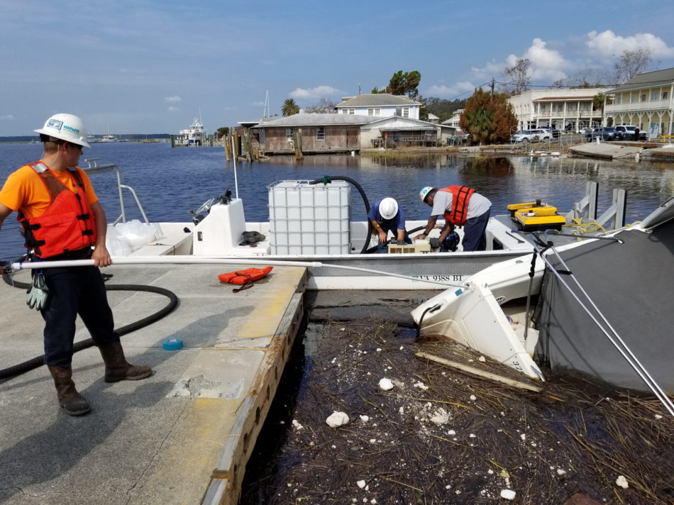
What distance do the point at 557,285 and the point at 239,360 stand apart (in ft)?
11.3

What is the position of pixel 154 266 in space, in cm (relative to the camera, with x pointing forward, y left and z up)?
(784, 284, -22)

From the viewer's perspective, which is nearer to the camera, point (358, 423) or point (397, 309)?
point (358, 423)

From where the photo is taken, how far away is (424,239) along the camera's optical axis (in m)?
8.54

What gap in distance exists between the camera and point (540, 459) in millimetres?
4023

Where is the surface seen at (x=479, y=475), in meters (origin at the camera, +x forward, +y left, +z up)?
(3.87, -1.09, -1.71)

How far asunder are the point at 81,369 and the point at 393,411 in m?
2.78

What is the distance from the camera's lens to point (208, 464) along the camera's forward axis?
309 centimetres

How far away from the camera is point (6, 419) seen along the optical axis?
3.53 meters

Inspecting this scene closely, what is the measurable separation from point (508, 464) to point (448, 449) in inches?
18.6

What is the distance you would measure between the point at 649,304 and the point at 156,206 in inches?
873

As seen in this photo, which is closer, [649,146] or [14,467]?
[14,467]

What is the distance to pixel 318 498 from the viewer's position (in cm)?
370

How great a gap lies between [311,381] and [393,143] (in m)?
48.9

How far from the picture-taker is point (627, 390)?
4.77 m

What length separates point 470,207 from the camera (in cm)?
766

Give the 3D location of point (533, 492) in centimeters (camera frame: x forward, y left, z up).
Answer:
(365, -143, -175)

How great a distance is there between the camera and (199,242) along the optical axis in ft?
27.9

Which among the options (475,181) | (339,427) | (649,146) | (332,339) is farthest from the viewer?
(649,146)

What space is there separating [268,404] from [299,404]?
797 millimetres

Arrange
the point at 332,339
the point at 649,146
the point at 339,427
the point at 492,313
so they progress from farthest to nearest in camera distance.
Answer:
the point at 649,146 > the point at 332,339 > the point at 492,313 > the point at 339,427

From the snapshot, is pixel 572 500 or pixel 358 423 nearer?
pixel 572 500

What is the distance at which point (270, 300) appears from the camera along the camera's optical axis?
6145 mm
